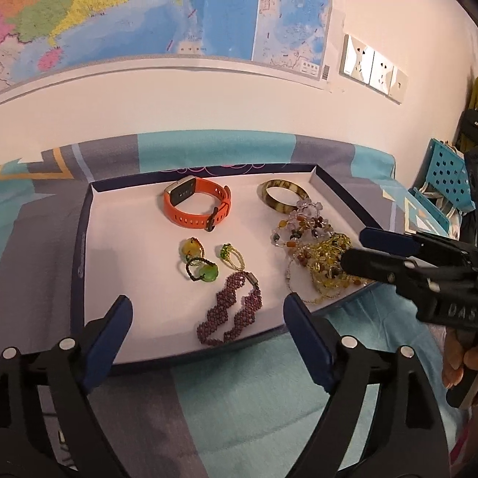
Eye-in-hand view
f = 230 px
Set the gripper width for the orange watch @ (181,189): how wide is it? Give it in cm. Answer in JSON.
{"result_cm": 6.6}
